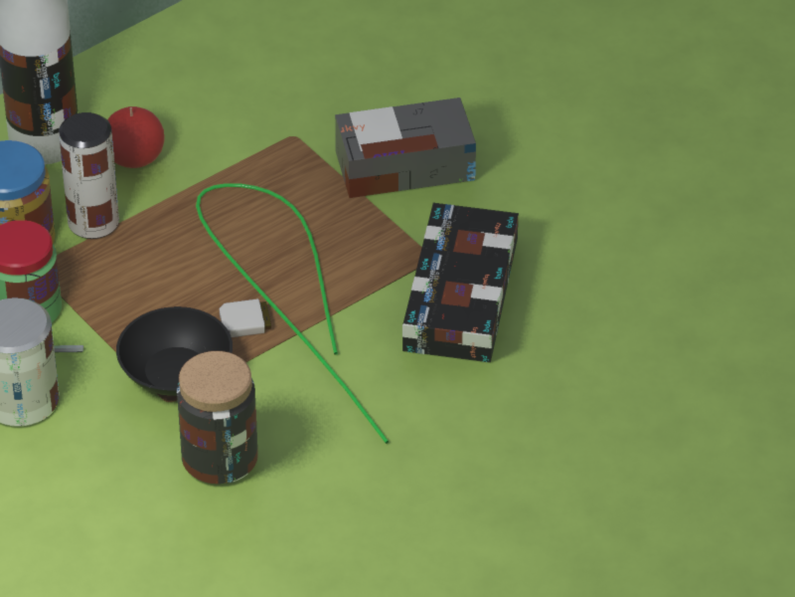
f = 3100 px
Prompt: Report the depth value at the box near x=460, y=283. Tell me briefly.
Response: About 3.10 meters from the camera.

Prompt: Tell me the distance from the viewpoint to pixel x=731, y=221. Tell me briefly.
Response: Approximately 3.22 meters.

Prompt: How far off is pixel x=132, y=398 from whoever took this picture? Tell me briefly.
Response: Around 3.04 meters.

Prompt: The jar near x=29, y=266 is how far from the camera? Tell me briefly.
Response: Around 3.04 meters.

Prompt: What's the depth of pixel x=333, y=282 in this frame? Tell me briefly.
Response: Approximately 3.15 meters.

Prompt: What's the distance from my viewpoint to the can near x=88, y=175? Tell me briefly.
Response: 3.13 meters or so.

